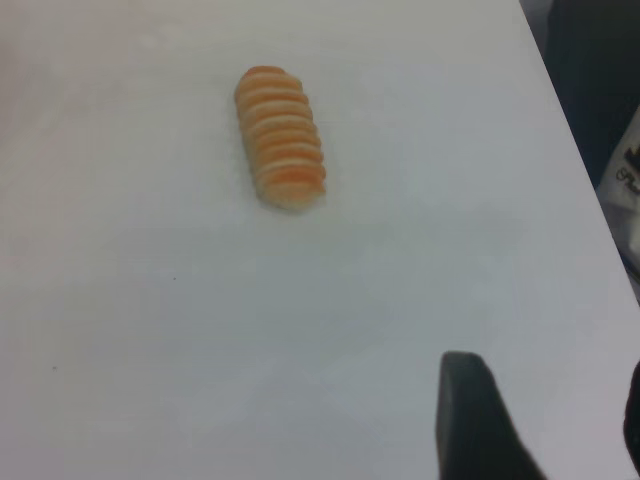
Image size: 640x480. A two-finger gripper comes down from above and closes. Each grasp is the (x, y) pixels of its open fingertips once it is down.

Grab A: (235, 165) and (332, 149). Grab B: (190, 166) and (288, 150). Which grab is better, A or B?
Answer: A

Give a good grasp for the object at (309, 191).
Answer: [[232, 150], [327, 135]]

